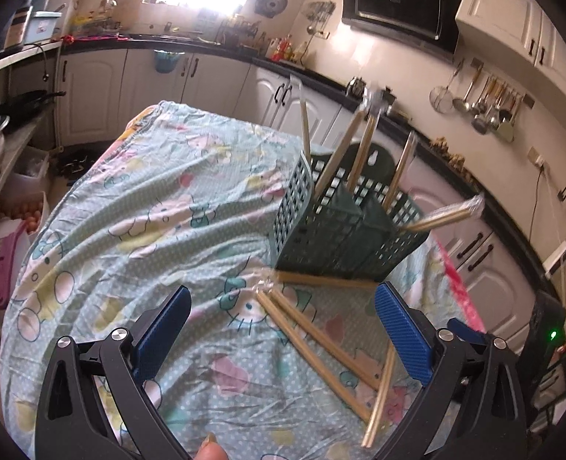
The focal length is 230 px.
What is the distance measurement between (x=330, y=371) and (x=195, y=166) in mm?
338

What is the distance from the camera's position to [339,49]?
1289 millimetres

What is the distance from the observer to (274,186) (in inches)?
15.36

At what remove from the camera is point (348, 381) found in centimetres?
18.9

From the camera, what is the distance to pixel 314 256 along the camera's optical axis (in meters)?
0.25

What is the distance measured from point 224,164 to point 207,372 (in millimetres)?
332

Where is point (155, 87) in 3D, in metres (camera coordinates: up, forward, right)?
(0.841, 0.984, -0.753)

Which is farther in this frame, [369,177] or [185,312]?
[369,177]

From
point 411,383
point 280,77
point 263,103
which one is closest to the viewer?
point 411,383

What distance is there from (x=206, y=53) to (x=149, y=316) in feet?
4.90

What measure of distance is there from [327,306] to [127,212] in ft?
0.86

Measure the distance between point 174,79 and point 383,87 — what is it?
4.319 ft

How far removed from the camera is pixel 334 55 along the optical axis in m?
1.34

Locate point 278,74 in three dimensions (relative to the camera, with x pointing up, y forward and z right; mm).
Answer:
(896, 1090, -24)

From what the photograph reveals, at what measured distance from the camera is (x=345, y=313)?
0.824ft

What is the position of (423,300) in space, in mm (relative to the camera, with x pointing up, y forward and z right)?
(-123, 324, 243)

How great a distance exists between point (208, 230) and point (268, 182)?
166 millimetres

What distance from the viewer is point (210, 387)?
0.478 ft

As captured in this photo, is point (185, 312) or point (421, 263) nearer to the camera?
point (185, 312)

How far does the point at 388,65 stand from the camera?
1.08 m

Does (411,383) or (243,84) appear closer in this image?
(411,383)

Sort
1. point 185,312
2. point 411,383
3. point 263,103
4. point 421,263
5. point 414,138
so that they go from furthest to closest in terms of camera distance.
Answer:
point 263,103, point 421,263, point 414,138, point 411,383, point 185,312

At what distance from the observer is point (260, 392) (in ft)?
0.52
